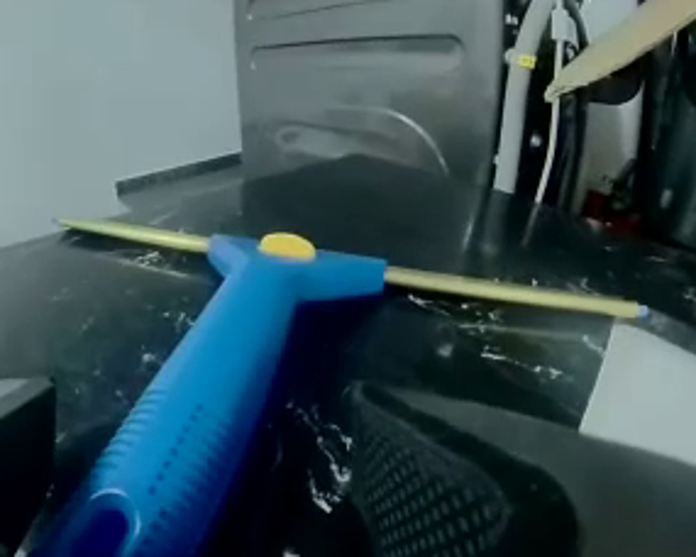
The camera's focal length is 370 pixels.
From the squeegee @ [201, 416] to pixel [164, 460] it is 14mm.
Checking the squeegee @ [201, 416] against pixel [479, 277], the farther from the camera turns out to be pixel [479, 277].
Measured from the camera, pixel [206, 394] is 83mm away.
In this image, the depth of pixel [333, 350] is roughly 134mm.
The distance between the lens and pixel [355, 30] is 477mm.
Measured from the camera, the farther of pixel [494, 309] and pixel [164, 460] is pixel [494, 309].
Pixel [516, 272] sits 185mm from the camera.
